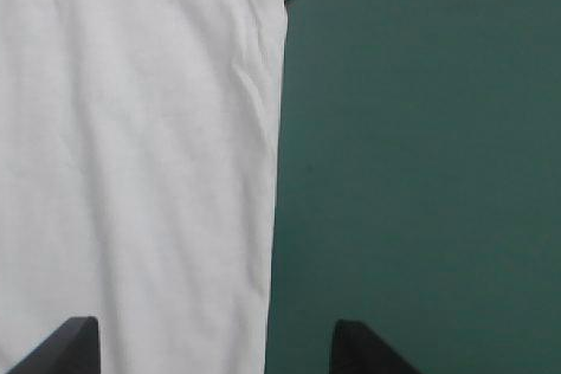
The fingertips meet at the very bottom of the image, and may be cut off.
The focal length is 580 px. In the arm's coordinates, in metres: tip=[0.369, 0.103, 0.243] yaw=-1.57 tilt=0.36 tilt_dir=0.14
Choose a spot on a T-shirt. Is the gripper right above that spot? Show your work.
T-shirt: at (57, 116)
Going straight down, the gripper lands at: (226, 271)
Offset right in the image ~ -0.082 m
Offset up in the image ~ 0.072 m
Image right, in the arm's axes = (cos(yaw), sin(yaw)) = (cos(-1.57), sin(-1.57)) = (0.001, -1.000)
Image up, in the arm's axes = (-sin(yaw), cos(yaw)) = (1.000, 0.001)
Move = offset right * image right + offset up * image up = -0.082 * (0.001, -1.000) + 0.072 * (1.000, 0.001) = (0.072, 0.082) m
New position = tip + move = (0.369, 0.103) + (0.072, 0.082) = (0.441, 0.185) m
Length of the move = sqrt(0.072**2 + 0.082**2) = 0.109 m
Lined up (within 0.02 m)? 0.109 >= 0.02, so no
